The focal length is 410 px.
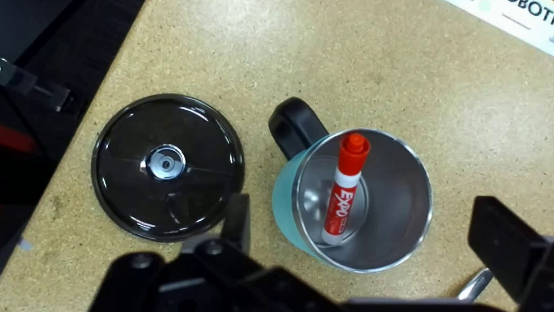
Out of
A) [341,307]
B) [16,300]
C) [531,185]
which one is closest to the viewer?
[341,307]

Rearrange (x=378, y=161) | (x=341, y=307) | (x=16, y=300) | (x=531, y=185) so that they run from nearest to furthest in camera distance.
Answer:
1. (x=341, y=307)
2. (x=378, y=161)
3. (x=16, y=300)
4. (x=531, y=185)

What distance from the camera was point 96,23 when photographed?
105.8 centimetres

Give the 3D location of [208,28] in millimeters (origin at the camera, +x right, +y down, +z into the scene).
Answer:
(-59, -111, 359)

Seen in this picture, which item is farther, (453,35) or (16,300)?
(453,35)

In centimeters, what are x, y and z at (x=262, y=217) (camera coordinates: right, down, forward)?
(-1.2, 5.3, 35.0)

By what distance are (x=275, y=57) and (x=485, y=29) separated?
0.690 feet

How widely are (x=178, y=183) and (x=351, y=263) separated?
15.3 cm

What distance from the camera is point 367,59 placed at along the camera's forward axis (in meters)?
0.375

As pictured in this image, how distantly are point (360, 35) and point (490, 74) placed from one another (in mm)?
134

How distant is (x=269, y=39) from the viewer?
14.37 inches

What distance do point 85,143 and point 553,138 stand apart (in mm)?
431

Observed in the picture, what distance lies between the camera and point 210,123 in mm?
341

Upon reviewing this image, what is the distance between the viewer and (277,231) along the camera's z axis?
13.81 inches

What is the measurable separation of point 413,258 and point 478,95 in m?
0.167

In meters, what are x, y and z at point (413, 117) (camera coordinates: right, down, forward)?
(0.127, -0.036, 0.376)

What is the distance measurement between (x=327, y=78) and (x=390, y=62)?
63mm

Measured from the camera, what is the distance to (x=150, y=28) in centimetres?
35.2

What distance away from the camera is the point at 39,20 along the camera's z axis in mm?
339

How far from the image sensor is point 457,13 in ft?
1.282

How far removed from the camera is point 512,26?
67.3 centimetres

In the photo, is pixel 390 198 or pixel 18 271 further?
pixel 18 271

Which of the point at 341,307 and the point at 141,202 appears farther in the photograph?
the point at 141,202
